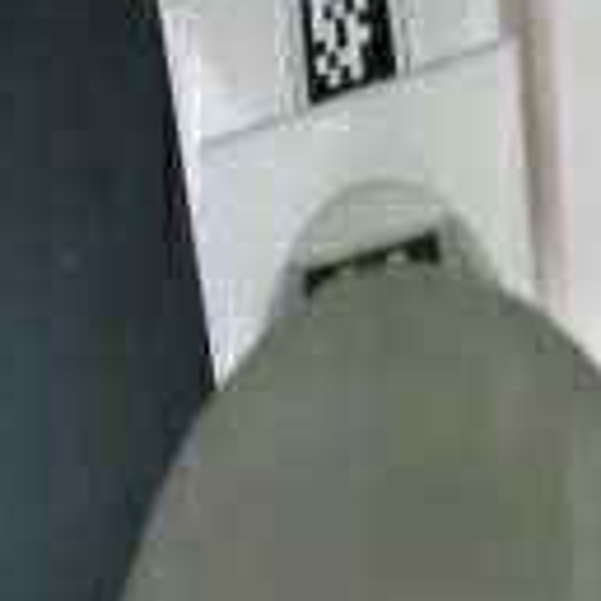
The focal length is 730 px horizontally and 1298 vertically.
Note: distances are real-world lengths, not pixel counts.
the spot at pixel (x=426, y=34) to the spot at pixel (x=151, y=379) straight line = 9 cm
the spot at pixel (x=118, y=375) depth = 20 cm
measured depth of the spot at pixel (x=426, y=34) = 18 cm
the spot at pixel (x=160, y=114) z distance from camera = 19 cm
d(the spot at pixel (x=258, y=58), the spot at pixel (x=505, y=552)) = 13 cm
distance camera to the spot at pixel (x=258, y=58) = 18 cm
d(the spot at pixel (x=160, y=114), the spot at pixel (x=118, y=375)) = 4 cm
